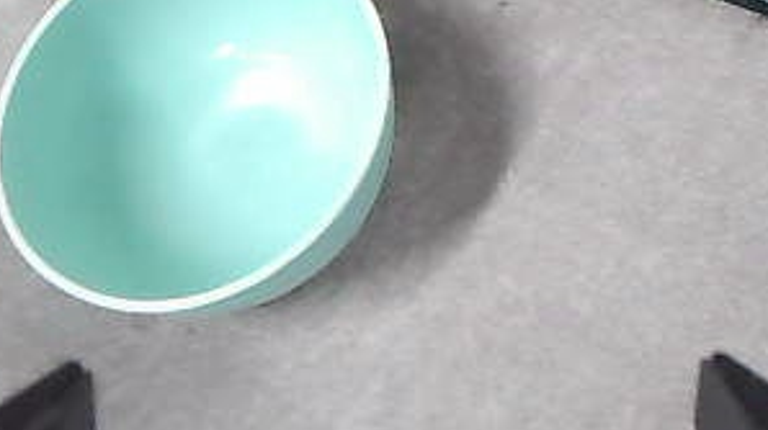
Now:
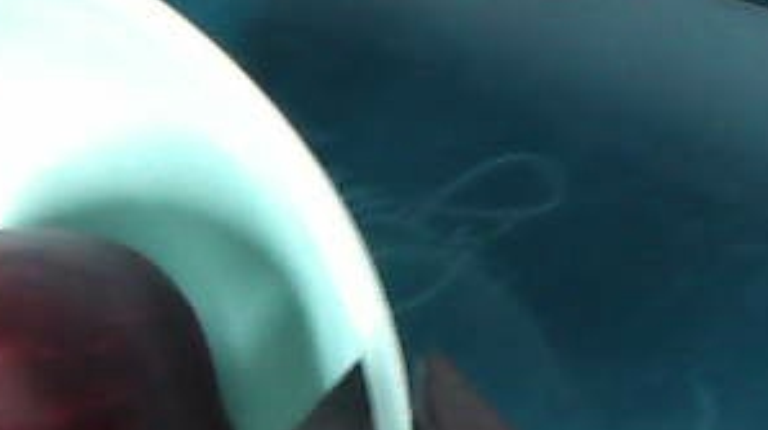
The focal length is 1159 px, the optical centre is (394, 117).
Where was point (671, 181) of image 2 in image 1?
out of view
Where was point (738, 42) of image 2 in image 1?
out of view
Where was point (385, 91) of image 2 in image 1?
out of view
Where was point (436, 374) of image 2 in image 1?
on the gripper
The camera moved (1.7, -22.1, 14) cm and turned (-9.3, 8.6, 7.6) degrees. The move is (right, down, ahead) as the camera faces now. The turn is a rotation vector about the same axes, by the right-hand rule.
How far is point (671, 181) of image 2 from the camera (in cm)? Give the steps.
In image 1: out of view, so can't triangulate
Depth: about 23.1 cm
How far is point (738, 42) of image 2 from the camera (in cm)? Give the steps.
In image 1: out of view, so can't triangulate
Depth: about 23.5 cm
